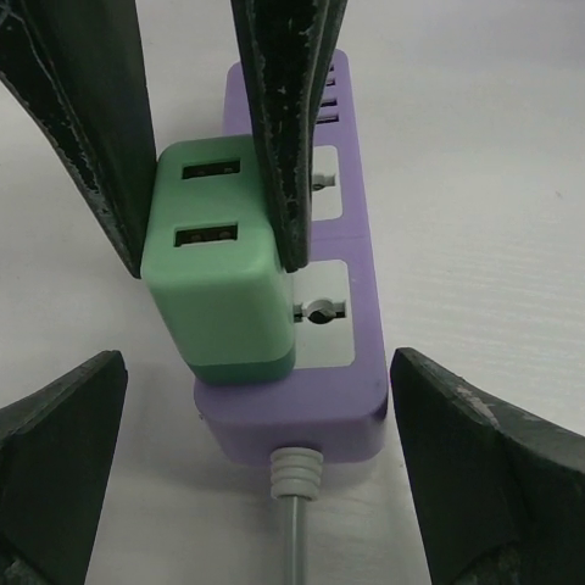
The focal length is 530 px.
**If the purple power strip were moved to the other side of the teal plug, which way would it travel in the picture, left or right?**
Left

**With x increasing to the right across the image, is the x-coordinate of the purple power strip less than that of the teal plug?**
No

